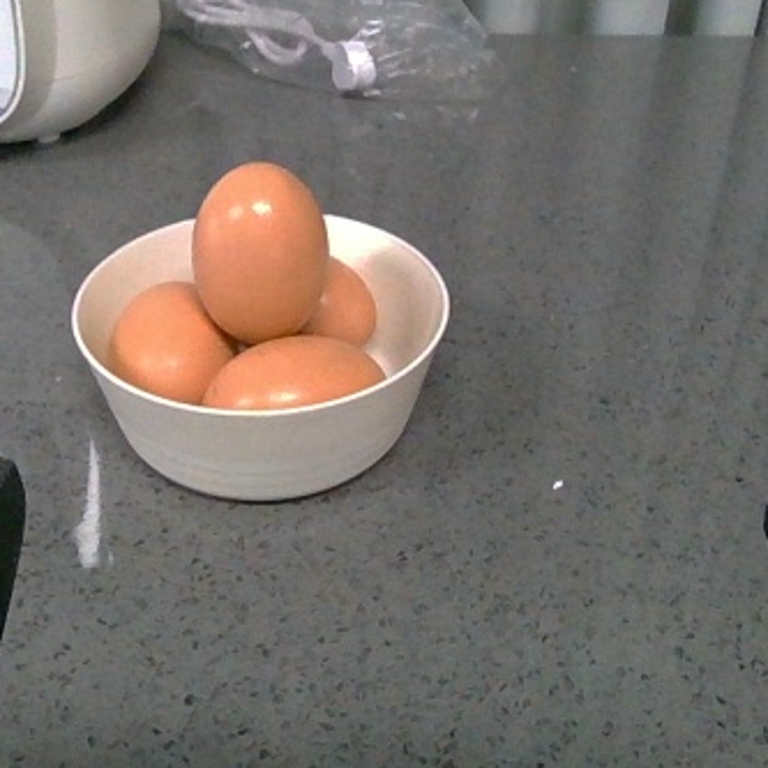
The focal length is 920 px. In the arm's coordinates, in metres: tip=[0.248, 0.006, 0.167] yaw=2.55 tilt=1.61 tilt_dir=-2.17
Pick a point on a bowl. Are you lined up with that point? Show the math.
Bowl: at (257, 446)
Spot straight below the gripper: below the image
Error right in the image ≈ -0.024 m
Error up in the image ≈ 0.125 m
Image right, in the arm's axes = (cos(yaw), sin(yaw)) = (cos(2.55), sin(2.55)) = (-0.830, 0.558)
Image up, in the arm's axes = (-sin(yaw), cos(yaw)) = (-0.558, -0.830)
Move = error right * image right + error up * image up = -0.024 * (-0.830, 0.558) + 0.125 * (-0.558, -0.830) = (-0.050, -0.117) m
New position = tip + move = (0.248, 0.006) + (-0.050, -0.117) = (0.198, -0.111) m
Distance to move = sqrt((-0.050)^2 + (-0.117)^2) = 0.127 m
Lined up (within 0.02 m)? 0.127 >= 0.02, so no
